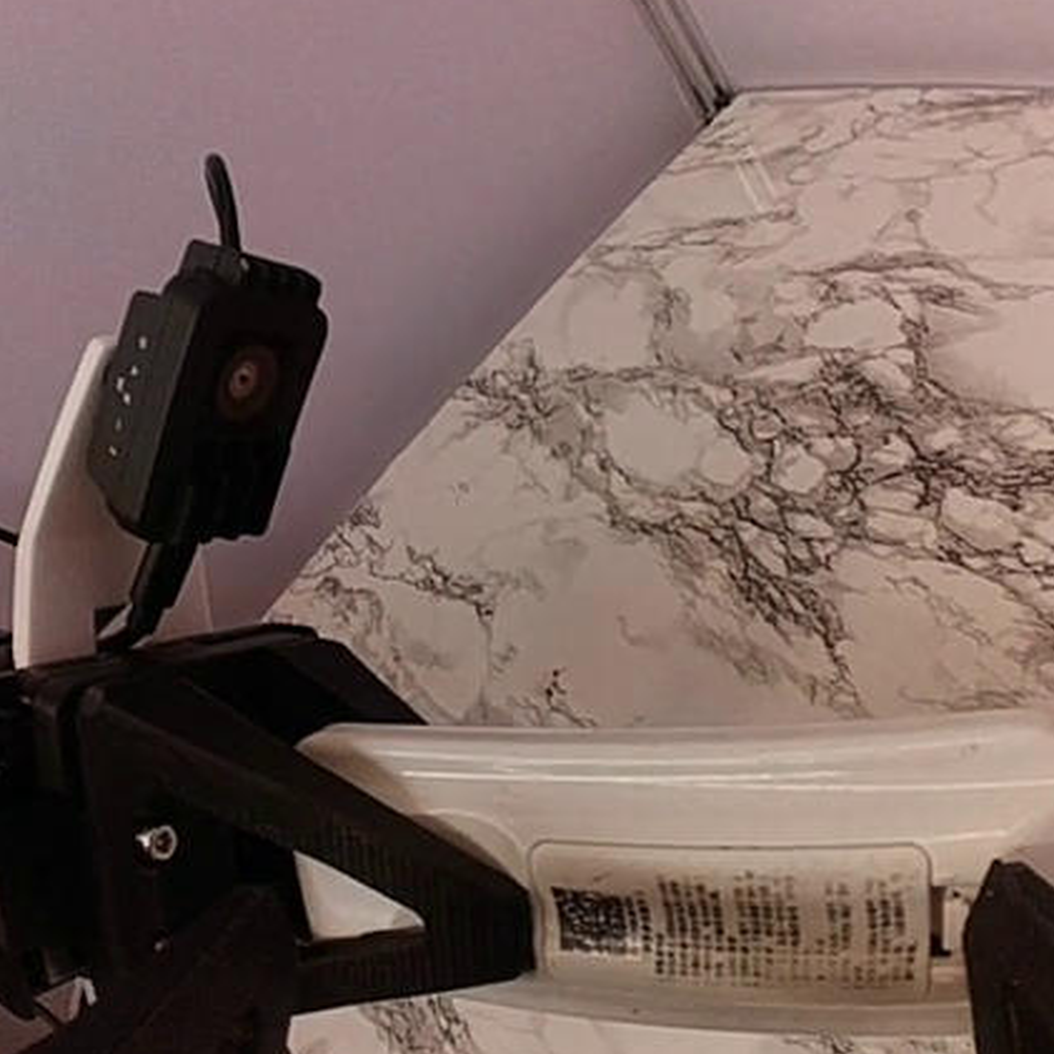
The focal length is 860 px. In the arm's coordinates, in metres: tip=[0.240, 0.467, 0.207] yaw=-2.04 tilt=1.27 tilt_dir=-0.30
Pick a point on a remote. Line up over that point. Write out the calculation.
Remote: at (712, 844)
Spot straight below the gripper: (699, 958)
Gap right in the picture ≈ 0.007 m
Gap up in the picture ≈ 0.013 m
Picture right, in the arm's axes = (cos(yaw), sin(yaw)) = (cos(-2.04), sin(-2.04)) = (-0.452, -0.892)
Picture up, in the arm's axes = (-sin(yaw), cos(yaw)) = (0.892, -0.452)
Move = gap right · picture right + gap up · picture up = 0.007 · (-0.452, -0.892) + 0.013 · (0.892, -0.452) = (0.008, -0.012) m
New position = tip + move = (0.240, 0.467) + (0.008, -0.012) = (0.248, 0.455) m
Length of the move = √(0.008² + (-0.012)²) = 0.014 m
Lined up already (within 0.02 m)? 0.014 < 0.02, so yes
